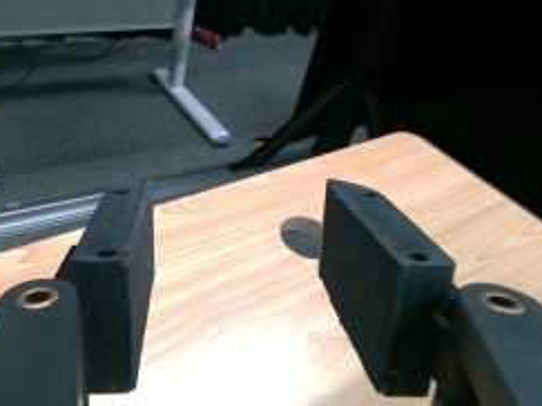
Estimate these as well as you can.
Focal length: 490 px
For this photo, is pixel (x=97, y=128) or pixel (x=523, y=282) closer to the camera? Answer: pixel (x=523, y=282)
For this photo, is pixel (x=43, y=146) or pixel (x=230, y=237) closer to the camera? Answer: pixel (x=230, y=237)
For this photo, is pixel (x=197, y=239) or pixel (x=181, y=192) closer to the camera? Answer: pixel (x=197, y=239)
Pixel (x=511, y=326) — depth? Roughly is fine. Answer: 7 centimetres
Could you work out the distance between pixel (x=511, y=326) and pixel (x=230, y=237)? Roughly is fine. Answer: 34 centimetres
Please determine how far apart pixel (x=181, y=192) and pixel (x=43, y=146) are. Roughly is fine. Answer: 46 centimetres
